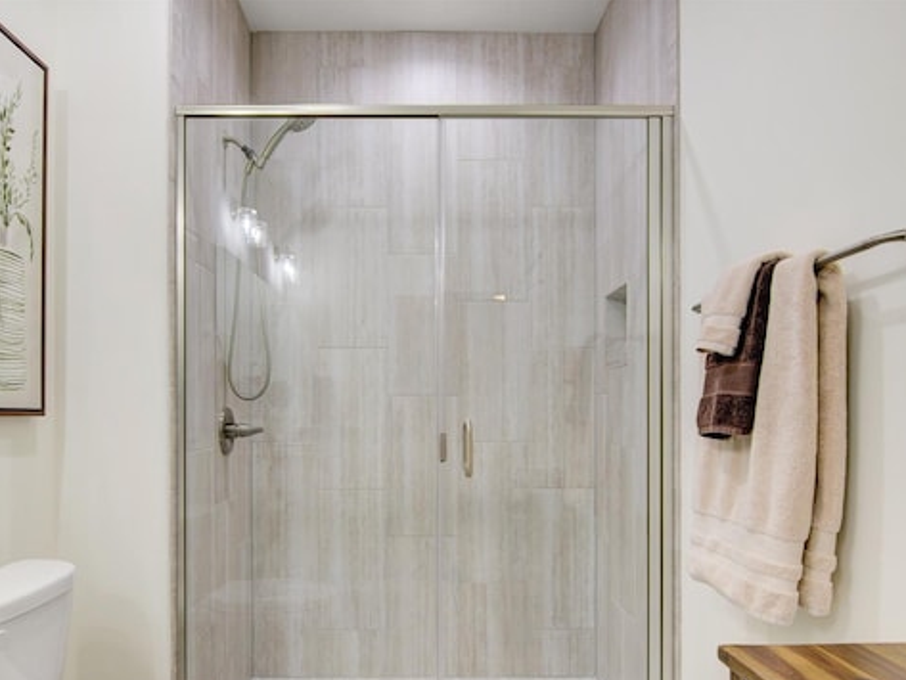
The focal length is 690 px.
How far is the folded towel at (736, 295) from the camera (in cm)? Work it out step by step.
Opposite edges: (762, 253), (705, 353)
Actual size ≈ 23.0 cm
Size in pixels = √((762 - 705)² + (353 - 253)²) = 115 px
Distance from the camera = focal length · actual size / size in pixels = 690 · 23.0 / 115 = 138.0 cm
